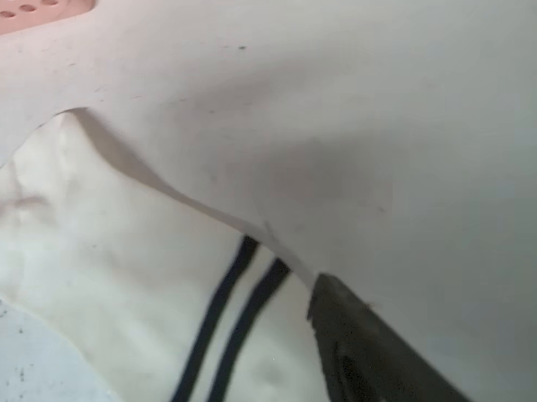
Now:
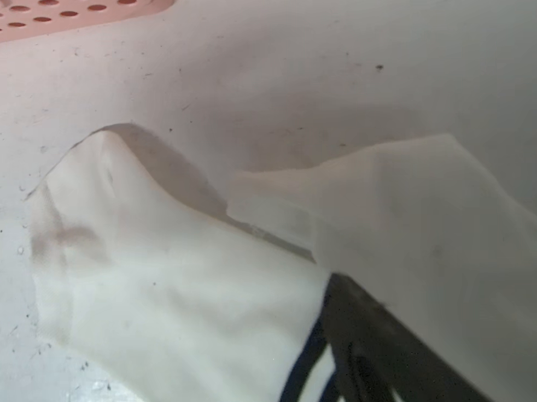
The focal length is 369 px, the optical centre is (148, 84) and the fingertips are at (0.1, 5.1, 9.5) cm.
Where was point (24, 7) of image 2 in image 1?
out of view
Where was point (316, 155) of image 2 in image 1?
[192, 122]
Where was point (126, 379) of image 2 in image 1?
[62, 331]
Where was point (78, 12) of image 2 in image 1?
[14, 12]
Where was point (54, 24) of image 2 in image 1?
out of view
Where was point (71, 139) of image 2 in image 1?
[13, 120]
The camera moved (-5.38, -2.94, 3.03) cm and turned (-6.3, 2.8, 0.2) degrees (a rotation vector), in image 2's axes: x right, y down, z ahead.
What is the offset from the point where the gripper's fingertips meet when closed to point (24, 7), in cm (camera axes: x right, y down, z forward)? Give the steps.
Same point in image 1: out of view, so can't triangulate
Depth by eye ≈ 16.2 cm
Right of the camera ≈ -5.4 cm
Down from the camera ≈ -3.2 cm
Offset = (right, down, depth) − fingertips = (-5.4, -3.2, 16.2) − (0.1, 5.1, 9.5) = (-5.5, -8.3, 6.7) cm
Is that point where the fingertips would close? no
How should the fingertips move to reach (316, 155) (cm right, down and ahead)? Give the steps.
Same point in image 1: (192, 122)
Lens distortion: small
Without the rotation = (192, 122) rotated by (6.3, -2.8, -0.2) degrees = (174, 81)
Disparity in x = 174 − 316 = -142 px
Pixels from centre = 174 − 148 = 26 px
Depth = (focal length × move right − pixels from centre × move ahead) ÷ disparity = (369 × (-5.38) − 26 × 3.03) ÷ (-142) = (-1985.22 − 78.78) ÷ (-142) = -2064 ÷ (-142) = 14.5 cm
Right of the camera ≈ 6.7 cm
Down from the camera ≈ 2.6 cm
Offset = (right, down, depth) − fingertips = (6.7, 2.6, 14.5) − (0.1, 5.1, 9.5) = (6.6, -2.5, 5.0) cm
Is that point where the fingertips would close? no
